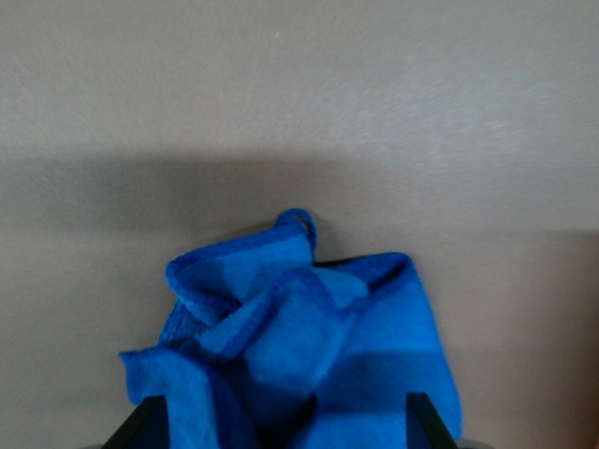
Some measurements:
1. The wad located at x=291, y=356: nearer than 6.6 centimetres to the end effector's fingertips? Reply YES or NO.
YES.
